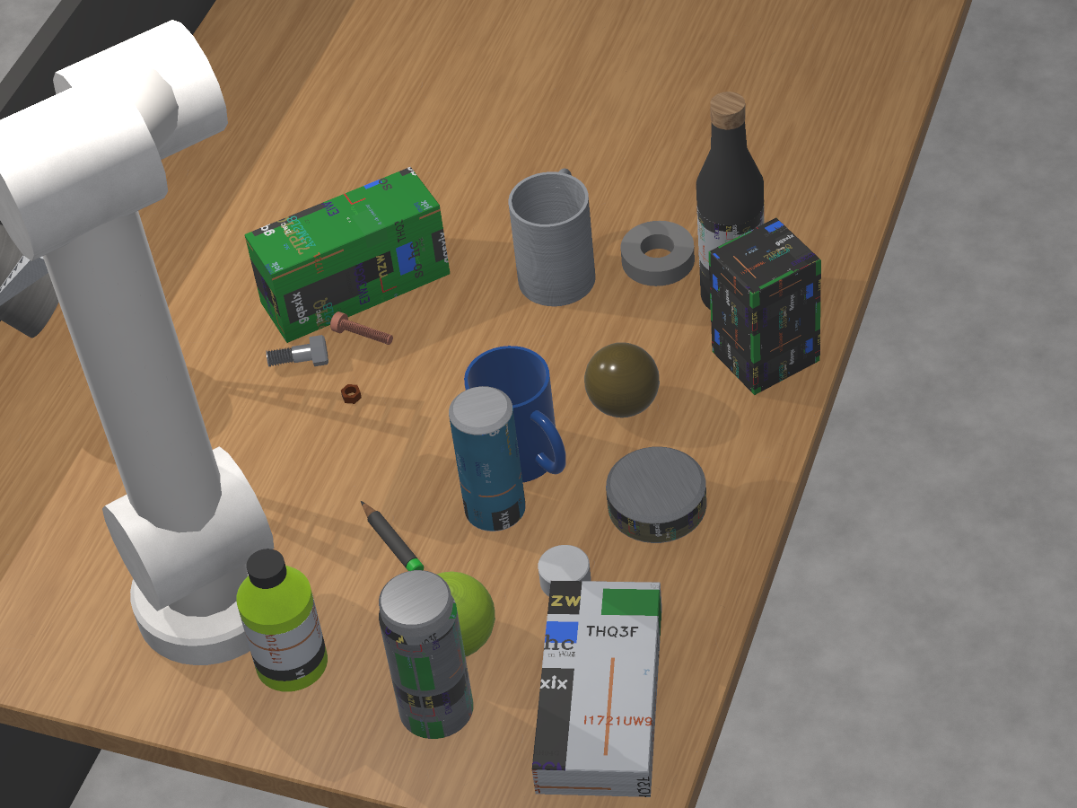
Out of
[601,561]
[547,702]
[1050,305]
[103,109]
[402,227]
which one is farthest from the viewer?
[1050,305]

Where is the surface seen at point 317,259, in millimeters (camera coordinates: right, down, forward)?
(-201, -131, 2121)

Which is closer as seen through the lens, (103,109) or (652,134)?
(103,109)

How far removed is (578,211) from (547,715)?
21.46 inches

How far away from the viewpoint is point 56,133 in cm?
158.8

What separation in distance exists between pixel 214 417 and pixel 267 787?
0.393 metres

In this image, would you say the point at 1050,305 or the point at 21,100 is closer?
the point at 21,100

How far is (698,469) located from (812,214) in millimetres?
366

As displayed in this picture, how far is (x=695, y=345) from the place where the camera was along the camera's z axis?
212.9 centimetres

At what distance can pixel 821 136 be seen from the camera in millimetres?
2306

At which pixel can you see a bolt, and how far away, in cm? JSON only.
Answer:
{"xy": [301, 353], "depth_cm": 213.7}

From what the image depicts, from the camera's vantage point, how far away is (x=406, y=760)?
1850mm

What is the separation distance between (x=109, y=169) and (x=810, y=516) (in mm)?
1352

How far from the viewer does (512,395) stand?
205.4 cm

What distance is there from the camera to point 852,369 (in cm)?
291.5

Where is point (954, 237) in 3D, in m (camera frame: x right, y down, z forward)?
(0.546, -0.219, 3.058)

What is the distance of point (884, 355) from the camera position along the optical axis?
2.927m

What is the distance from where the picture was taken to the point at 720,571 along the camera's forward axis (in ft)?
6.402
